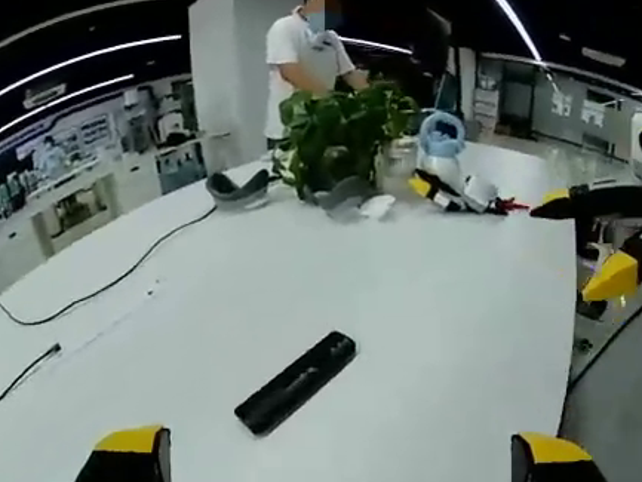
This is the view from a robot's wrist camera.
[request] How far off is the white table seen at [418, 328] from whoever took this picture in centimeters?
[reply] About 35.5 centimetres
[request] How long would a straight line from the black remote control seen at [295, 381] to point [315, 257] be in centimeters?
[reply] About 26.4 centimetres
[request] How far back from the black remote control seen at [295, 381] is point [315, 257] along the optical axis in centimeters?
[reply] About 23.8 centimetres
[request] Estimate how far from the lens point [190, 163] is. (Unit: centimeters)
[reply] About 279.3 centimetres
